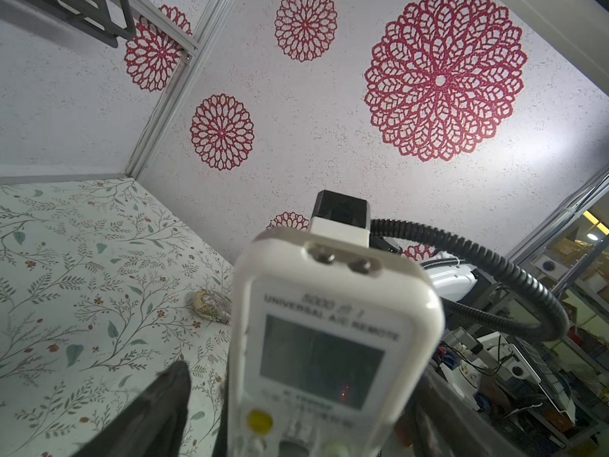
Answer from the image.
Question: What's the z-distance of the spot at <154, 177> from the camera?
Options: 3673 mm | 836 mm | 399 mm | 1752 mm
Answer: 836 mm

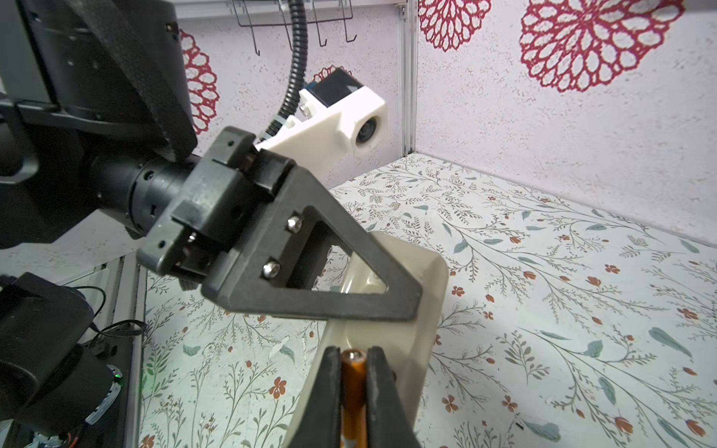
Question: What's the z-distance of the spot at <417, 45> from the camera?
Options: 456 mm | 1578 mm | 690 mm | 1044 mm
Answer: 690 mm

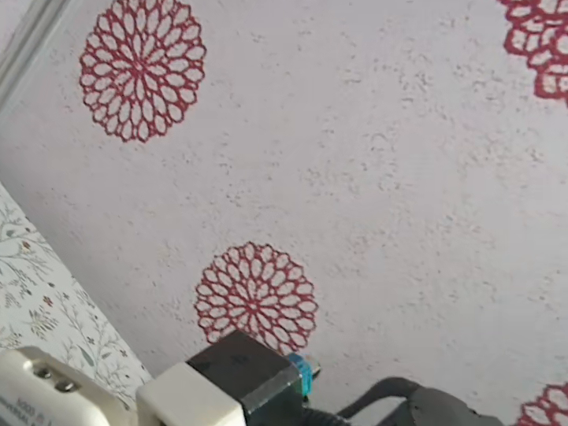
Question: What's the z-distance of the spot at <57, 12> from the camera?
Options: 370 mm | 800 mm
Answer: 800 mm

